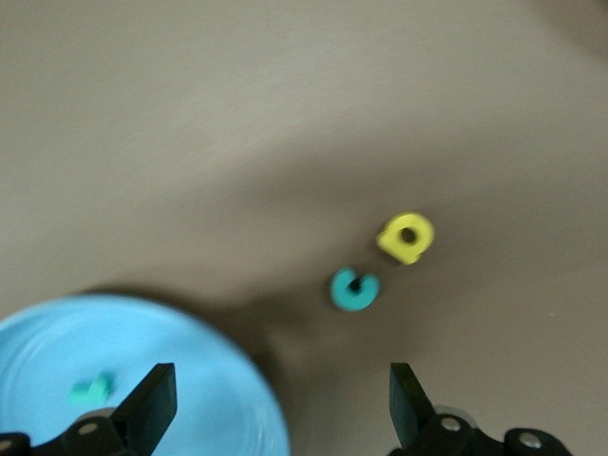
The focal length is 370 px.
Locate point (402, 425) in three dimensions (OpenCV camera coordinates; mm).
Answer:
(34, 68, 130)

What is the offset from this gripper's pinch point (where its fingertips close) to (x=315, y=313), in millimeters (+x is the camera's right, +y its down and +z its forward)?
(16, -13, 56)

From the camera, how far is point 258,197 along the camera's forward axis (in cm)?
20.4

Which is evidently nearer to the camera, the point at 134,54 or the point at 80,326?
the point at 134,54

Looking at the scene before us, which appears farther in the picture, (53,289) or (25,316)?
(53,289)

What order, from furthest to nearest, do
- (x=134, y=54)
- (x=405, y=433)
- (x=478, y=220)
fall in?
(x=478, y=220)
(x=134, y=54)
(x=405, y=433)

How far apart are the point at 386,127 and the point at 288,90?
5.5cm

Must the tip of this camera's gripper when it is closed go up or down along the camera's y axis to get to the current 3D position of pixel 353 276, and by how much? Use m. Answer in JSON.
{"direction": "up", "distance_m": 0.036}

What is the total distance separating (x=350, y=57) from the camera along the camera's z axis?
0.619 feet

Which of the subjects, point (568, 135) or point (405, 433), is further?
point (568, 135)

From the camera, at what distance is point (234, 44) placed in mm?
187

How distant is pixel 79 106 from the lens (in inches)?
7.59

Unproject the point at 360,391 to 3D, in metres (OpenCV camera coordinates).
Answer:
(0.034, 0.101, 0.232)

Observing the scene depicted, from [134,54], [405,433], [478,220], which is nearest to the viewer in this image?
[405,433]

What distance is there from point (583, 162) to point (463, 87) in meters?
0.081

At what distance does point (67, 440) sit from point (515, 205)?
224 mm

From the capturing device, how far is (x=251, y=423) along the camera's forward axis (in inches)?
8.93

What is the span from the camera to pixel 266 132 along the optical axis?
0.197 meters

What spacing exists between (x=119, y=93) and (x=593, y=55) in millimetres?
248

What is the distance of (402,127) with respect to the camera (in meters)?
0.197

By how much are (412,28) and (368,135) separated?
57mm

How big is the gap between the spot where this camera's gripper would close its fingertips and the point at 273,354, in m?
0.063

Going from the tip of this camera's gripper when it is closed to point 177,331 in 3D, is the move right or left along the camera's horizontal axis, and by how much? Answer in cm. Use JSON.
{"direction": "left", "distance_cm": 6.3}

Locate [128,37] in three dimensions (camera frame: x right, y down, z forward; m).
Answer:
(-0.091, -0.099, 0.185)

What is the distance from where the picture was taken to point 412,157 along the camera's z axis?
0.657 ft

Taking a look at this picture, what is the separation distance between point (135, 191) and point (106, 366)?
10.8cm

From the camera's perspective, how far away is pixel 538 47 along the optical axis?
0.189m
